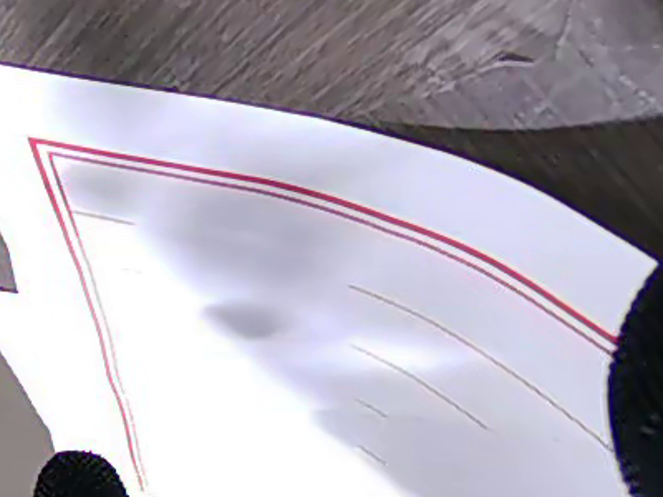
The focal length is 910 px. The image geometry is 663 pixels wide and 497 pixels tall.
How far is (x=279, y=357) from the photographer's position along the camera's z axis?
0.182 meters

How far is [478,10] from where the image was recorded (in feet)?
0.369

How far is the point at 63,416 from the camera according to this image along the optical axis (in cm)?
23.8

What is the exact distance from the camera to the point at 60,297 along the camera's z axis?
186 mm

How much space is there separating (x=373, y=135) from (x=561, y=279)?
35 millimetres

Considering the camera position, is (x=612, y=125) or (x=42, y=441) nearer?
(x=612, y=125)

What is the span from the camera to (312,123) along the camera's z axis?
13.0 centimetres

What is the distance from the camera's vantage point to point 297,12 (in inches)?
4.60

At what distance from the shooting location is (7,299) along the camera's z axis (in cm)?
19.3

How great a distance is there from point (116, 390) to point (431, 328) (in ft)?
0.288

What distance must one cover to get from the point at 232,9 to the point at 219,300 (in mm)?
67

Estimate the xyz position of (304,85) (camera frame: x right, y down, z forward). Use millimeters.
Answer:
(-5, -21, 126)

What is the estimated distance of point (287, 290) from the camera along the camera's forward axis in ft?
0.536

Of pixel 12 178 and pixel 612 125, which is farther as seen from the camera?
pixel 12 178

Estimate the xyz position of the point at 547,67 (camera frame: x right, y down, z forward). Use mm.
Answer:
(22, -20, 117)

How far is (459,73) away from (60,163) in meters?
0.066

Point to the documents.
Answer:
(408, 391)

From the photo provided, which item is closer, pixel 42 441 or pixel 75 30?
pixel 75 30
